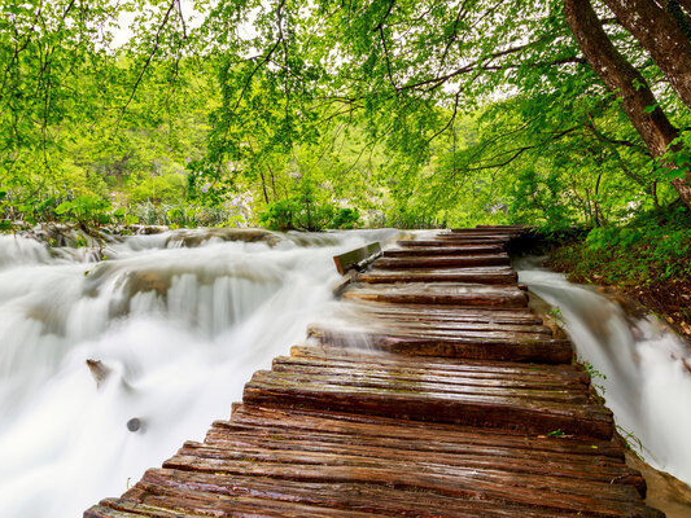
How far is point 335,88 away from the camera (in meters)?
4.92

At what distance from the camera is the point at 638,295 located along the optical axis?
4.01 meters

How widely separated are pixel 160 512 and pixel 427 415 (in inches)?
49.8

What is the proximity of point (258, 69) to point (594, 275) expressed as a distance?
21.1ft

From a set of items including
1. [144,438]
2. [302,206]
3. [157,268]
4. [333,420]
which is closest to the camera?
[333,420]

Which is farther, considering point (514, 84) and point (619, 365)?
point (514, 84)

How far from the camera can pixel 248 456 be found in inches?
56.2

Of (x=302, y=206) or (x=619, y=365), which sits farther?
(x=302, y=206)

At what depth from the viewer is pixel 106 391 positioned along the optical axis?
3.42 meters

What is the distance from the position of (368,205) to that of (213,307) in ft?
11.2

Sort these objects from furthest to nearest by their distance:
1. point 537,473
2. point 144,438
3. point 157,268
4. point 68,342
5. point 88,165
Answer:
point 88,165 → point 157,268 → point 68,342 → point 144,438 → point 537,473

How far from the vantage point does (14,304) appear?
15.9 feet

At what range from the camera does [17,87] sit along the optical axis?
11.1 feet

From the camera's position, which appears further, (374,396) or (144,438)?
(144,438)

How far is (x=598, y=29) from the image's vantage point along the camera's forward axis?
9.29 ft

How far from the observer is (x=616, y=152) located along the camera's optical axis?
4114mm

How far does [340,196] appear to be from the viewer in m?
5.77

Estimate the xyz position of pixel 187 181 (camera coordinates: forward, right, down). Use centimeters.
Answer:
(367, -189, -93)

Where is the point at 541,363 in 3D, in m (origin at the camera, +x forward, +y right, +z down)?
(1.99, 1.37, 0.72)

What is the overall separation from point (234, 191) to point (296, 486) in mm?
3229

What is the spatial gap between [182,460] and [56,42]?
4.67 metres

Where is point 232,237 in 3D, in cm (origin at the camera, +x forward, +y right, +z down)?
(871, -322, -62)

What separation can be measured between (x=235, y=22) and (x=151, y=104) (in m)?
1.77
